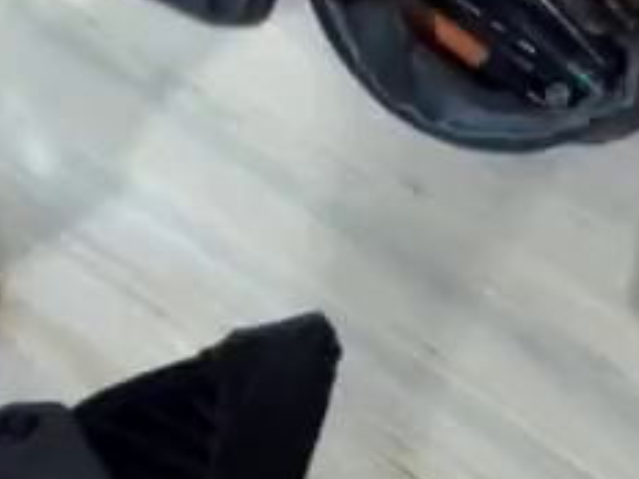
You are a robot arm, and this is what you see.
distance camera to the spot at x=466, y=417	46.8 centimeters
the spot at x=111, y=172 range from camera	54.0 centimeters
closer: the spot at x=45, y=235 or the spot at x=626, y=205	the spot at x=626, y=205
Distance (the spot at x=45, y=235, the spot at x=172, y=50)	12.6 centimeters
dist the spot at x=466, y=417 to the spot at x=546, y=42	18.2 centimeters
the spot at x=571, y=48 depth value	38.0 centimeters
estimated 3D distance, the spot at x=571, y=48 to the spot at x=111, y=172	25.6 centimeters
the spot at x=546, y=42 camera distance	38.3 centimeters
